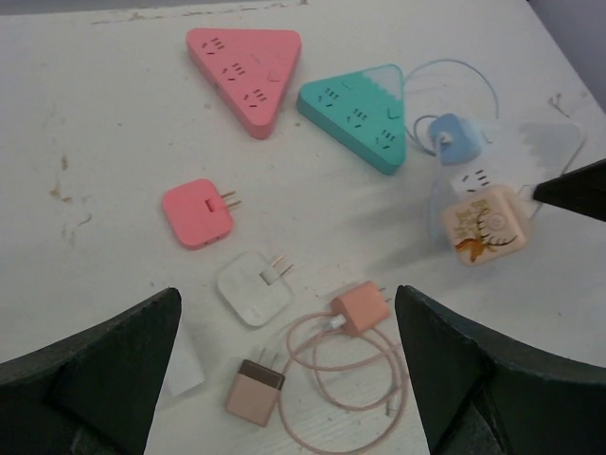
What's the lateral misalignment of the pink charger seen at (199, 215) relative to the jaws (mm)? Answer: 99 mm to the left
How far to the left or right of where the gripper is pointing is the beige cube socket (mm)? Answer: 155 mm to the right
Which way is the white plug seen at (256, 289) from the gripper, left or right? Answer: Left
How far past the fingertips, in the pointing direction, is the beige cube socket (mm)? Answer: About 119 mm
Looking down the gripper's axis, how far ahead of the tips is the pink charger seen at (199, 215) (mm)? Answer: About 174 mm
